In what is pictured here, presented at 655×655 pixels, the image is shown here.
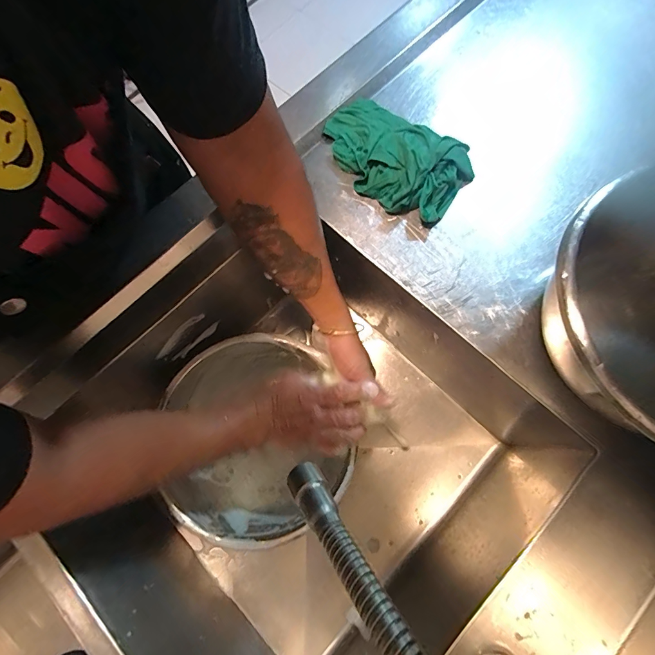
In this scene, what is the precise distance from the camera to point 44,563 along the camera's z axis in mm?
352

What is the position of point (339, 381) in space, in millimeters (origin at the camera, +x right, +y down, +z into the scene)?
(15, 69, 461)

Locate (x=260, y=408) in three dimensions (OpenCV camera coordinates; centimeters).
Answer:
(-8.5, 10.2, 45.8)

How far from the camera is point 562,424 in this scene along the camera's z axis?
0.381m

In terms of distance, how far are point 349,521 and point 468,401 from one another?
0.262 m

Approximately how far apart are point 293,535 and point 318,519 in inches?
11.73

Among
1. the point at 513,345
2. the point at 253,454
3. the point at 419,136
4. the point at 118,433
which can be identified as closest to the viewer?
the point at 118,433

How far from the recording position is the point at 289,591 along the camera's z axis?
0.539 meters

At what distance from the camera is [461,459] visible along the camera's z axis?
0.570 meters

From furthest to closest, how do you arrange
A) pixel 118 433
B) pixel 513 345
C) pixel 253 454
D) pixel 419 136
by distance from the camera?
1. pixel 253 454
2. pixel 419 136
3. pixel 513 345
4. pixel 118 433

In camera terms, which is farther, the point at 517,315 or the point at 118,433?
the point at 517,315

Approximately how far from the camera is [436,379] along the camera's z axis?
576mm

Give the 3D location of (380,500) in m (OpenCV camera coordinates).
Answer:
(0.085, 0.276, 0.577)

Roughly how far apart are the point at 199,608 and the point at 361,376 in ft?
1.199

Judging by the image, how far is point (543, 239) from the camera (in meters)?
0.437

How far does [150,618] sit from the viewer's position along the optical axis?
0.387m

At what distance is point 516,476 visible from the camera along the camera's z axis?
0.474 meters

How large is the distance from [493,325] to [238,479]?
0.429 m

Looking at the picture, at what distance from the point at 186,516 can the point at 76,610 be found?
12.6 centimetres

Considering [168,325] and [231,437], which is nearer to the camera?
[231,437]

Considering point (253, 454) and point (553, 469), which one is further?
point (253, 454)

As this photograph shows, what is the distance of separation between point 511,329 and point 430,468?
287 millimetres

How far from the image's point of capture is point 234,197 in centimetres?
35.5
